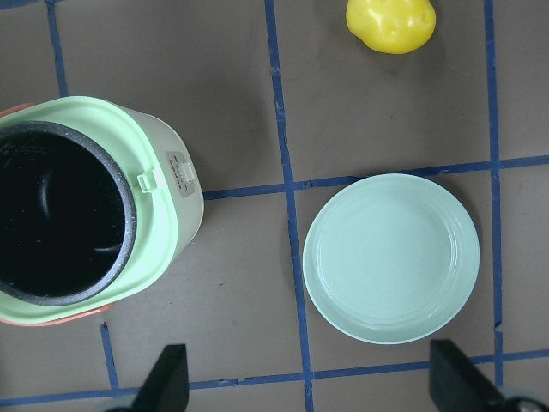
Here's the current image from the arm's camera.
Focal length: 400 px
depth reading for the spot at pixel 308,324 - 0.493 m
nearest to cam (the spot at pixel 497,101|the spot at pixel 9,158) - the spot at pixel 9,158
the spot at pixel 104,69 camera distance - 0.452 m
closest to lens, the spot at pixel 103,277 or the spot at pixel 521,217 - the spot at pixel 103,277
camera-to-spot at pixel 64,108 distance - 0.303 m
